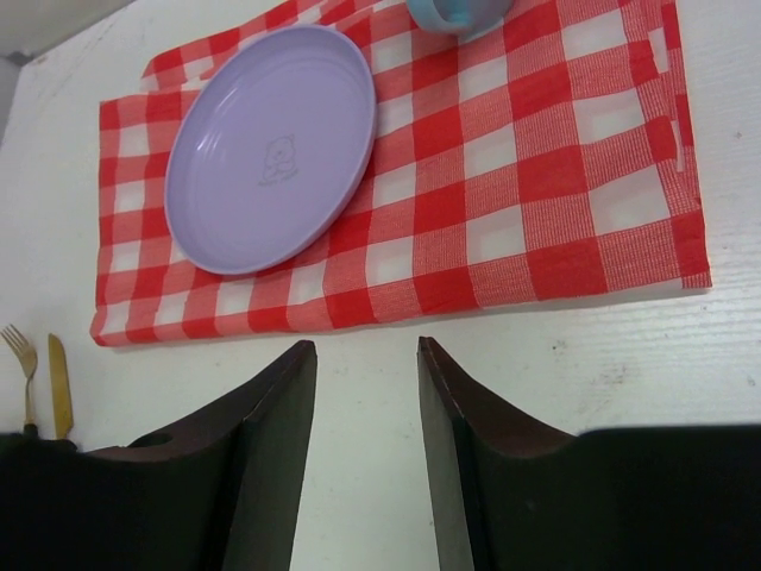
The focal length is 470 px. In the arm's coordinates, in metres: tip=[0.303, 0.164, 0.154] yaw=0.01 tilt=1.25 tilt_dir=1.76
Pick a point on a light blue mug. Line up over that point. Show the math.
Light blue mug: pixel (466, 18)
Where the gripper would land: (487, 390)
Offset right in the picture ~ 0.017 m (as if seen from straight overhead; perspective puts the point's pixel left of the landing spot)
Offset up in the picture ~ 0.219 m
Picture right, in the arm's axes = (cos(yaw), sin(yaw)) = (cos(0.01), sin(0.01)) = (1.000, 0.010)
Picture up, in the arm's axes = (-sin(yaw), cos(yaw)) = (-0.010, 1.000)
Move = offset right * picture right + offset up * picture up = 0.017 * (1.000, 0.010) + 0.219 * (-0.010, 1.000) = (0.015, 0.219) m
New position = tip + move = (0.303, 0.164) + (0.015, 0.219) = (0.318, 0.383) m
Distance to move = sqrt(0.015**2 + 0.219**2) = 0.220 m
Lined up already (within 0.02 m)? 0.220 >= 0.02, so no
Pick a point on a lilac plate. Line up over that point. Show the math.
Lilac plate: pixel (270, 154)
Where the gripper would land: (487, 390)
Offset right in the picture ~ -0.150 m
Offset up in the picture ~ 0.190 m
Picture right, in the arm's axes = (cos(yaw), sin(yaw)) = (cos(0.01), sin(0.01)) = (1.000, 0.010)
Picture up, in the arm's axes = (-sin(yaw), cos(yaw)) = (-0.010, 1.000)
Move = offset right * picture right + offset up * picture up = -0.150 * (1.000, 0.010) + 0.190 * (-0.010, 1.000) = (-0.152, 0.189) m
New position = tip + move = (0.303, 0.164) + (-0.152, 0.189) = (0.151, 0.353) m
Distance to move = sqrt((-0.152)**2 + 0.189**2) = 0.243 m
Lined up already (within 0.02 m)? 0.243 >= 0.02, so no
